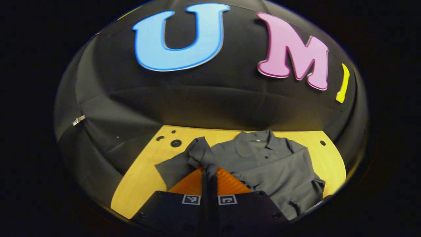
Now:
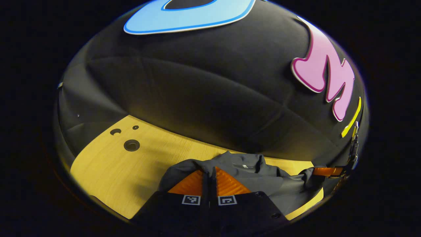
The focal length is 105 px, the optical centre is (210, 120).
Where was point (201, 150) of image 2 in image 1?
[224, 136]
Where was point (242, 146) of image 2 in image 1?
[252, 125]
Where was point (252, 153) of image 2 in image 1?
[262, 130]
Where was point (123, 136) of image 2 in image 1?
[167, 139]
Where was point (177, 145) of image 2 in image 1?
[207, 135]
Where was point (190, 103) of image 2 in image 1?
[209, 105]
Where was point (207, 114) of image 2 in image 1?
[220, 109]
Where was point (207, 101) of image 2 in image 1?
[218, 102]
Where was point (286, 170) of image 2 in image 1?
[296, 139]
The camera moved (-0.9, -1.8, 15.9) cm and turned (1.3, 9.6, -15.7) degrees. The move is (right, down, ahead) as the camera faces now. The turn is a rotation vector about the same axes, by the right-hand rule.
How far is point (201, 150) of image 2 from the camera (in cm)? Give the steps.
Match in image 1: (224, 136)
Lens distortion: too large to triangulate
Estimated depth ≈ 33.8 cm
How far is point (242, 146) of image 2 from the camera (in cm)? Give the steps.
Match in image 1: (252, 125)
Lens distortion: too large to triangulate
Estimated depth ≈ 33.1 cm
